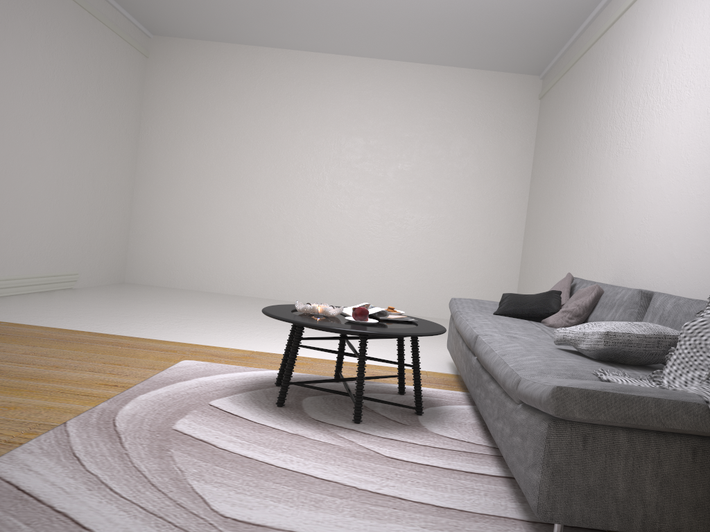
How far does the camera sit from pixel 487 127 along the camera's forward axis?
25.7ft

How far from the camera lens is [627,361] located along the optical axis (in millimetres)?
2506

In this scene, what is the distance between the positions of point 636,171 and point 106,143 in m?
5.74

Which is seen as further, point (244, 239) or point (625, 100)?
point (244, 239)

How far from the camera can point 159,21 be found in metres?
7.32

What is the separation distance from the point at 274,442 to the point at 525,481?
1.01m

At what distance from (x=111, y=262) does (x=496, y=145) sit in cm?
503

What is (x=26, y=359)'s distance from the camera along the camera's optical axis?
3.31 metres

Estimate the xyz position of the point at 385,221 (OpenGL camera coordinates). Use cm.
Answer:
(7, 58, -790)

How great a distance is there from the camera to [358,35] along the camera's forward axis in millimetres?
7056

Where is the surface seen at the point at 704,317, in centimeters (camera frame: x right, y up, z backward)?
(113, -18, -214)

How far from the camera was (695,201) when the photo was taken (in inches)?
134

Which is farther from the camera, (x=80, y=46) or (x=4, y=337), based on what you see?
(x=80, y=46)

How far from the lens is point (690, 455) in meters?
1.68

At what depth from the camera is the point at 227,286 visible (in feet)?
26.2

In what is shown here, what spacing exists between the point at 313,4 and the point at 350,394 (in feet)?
15.4

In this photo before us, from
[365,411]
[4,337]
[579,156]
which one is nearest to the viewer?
[365,411]

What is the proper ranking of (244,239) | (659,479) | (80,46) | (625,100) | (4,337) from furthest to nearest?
(244,239), (80,46), (625,100), (4,337), (659,479)

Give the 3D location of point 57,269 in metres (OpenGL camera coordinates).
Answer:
(-3.34, -0.03, -6.36)

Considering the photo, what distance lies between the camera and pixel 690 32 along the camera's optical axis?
12.1 feet

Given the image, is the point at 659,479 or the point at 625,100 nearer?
the point at 659,479

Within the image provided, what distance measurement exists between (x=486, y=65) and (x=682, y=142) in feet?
14.4

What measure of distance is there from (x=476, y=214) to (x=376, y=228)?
129cm
